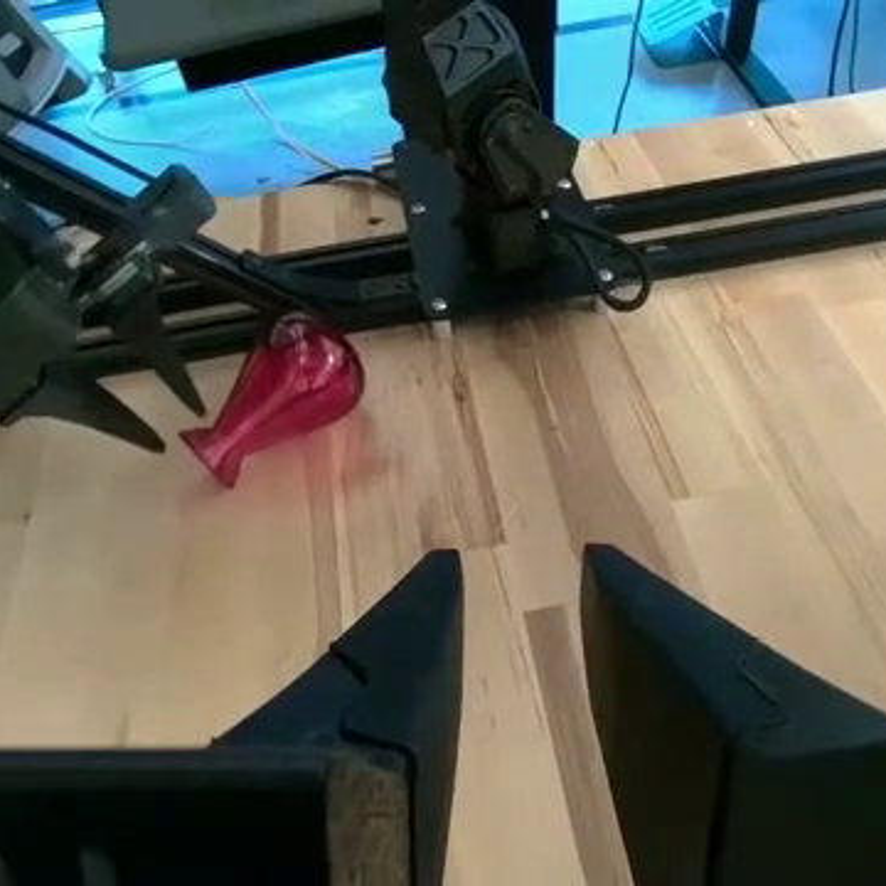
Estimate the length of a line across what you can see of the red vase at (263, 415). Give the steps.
True size ≈ 10.4 cm
Edges: (211, 468), (342, 338)
Size in pixels = sqrt((342 - 211)^2 + (468 - 338)^2) = 185 px
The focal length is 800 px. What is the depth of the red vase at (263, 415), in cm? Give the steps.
Distance = focal length * true size / size in pixels = 800 * 10.4 / 185 = 45.0 cm
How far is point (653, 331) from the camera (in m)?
0.50
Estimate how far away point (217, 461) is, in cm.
44.0
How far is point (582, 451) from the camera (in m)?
0.45
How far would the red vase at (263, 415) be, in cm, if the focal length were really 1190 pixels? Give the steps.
Distance = focal length * true size / size in pixels = 1190 * 10.4 / 185 = 66.9 cm
